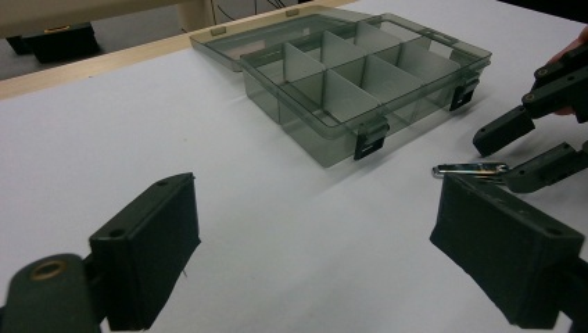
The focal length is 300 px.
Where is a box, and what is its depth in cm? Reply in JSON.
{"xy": [354, 93], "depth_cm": 23.4}
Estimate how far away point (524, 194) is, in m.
0.21
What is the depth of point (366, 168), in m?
0.23
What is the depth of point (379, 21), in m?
0.34
